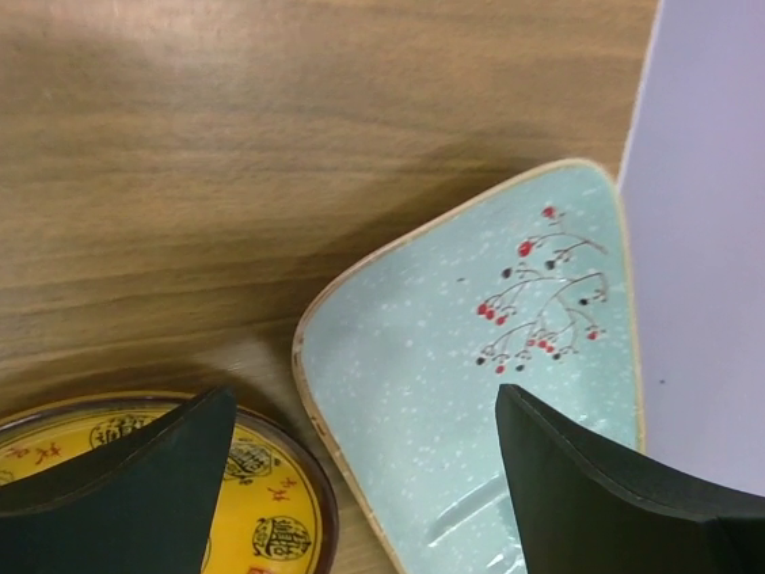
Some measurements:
tool tip to the pale aqua plate near (507, 291) along axis = 6.4 centimetres
depth reading for the yellow patterned plate near (273, 542) = 20.7 centimetres
sideways offset of the pale aqua plate near (507, 291) from fingertips = 5.5 centimetres right
the yellow patterned plate near (273, 542) sideways distance from gripper = 3.7 centimetres left
